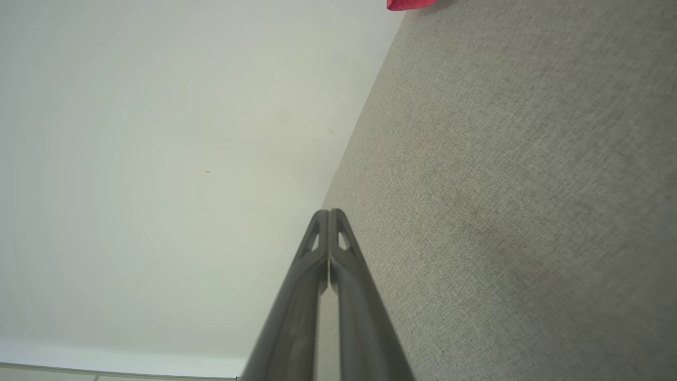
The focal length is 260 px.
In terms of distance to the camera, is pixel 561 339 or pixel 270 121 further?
pixel 270 121

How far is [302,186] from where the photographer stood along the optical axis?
0.66 meters

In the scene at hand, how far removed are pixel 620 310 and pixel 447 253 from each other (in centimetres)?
8.8

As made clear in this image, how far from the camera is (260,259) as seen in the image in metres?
0.75

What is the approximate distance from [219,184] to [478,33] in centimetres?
58.4

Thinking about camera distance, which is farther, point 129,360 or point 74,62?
point 129,360

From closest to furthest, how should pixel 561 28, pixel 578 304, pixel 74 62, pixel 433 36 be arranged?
pixel 578 304, pixel 561 28, pixel 433 36, pixel 74 62

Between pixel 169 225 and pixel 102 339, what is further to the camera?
pixel 102 339

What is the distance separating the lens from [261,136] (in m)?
0.58

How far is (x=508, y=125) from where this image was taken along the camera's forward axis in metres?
0.15

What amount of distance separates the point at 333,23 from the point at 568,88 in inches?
18.94

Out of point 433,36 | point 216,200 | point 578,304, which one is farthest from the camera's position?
point 216,200

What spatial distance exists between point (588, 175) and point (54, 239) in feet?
2.99

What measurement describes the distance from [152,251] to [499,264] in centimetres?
81.1

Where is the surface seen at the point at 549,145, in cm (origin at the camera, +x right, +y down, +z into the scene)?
(10.8, -3.2, 12.9)

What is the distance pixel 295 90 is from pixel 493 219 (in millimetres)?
500

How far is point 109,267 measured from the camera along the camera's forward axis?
67.7 cm

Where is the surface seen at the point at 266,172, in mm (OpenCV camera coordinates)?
(-170, -89, 625)

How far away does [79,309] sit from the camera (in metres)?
0.72

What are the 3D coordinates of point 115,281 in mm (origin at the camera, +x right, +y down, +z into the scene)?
(-626, 205, 717)

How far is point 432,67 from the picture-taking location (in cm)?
25.8

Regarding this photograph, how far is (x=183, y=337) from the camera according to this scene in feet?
2.89

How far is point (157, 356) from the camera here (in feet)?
2.84
